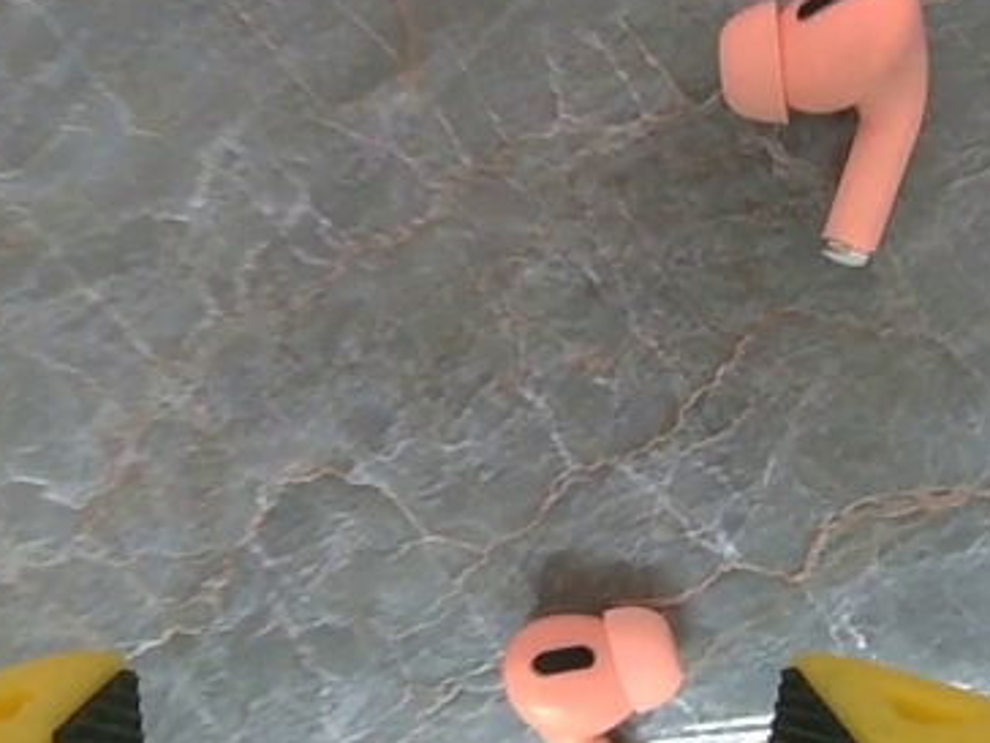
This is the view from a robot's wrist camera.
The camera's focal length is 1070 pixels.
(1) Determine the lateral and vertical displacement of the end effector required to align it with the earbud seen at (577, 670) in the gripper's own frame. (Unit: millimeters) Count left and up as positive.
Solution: -15, -25
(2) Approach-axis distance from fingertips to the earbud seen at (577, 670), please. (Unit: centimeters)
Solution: 3
